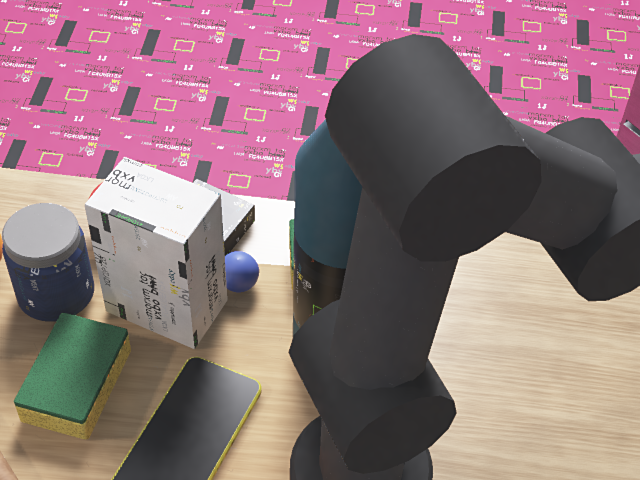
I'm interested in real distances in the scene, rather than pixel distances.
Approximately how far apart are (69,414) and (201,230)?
0.195 metres

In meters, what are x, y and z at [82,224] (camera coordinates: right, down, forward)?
(-0.243, -0.016, 1.147)

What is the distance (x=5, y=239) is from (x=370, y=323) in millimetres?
416

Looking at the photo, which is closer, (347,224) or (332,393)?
(332,393)

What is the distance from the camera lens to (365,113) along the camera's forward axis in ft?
2.110

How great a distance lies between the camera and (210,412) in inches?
39.34

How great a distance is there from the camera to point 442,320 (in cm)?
108.1

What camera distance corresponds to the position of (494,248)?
1141 mm

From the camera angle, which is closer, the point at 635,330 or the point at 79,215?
the point at 635,330

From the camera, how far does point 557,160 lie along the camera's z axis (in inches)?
28.02

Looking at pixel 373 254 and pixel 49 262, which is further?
pixel 49 262

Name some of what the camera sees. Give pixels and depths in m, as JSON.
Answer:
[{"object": "sponge", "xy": [73, 376], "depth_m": 0.989}, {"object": "box", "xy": [159, 251], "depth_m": 0.957}]

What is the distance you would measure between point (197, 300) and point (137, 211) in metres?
0.107

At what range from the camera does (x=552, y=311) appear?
1.092 meters

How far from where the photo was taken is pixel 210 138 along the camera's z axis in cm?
232.0

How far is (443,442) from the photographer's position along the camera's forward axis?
3.267 ft

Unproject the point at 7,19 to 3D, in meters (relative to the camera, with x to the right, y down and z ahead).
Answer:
(-0.709, -0.500, 2.545)

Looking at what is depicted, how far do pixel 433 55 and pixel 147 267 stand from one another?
419mm
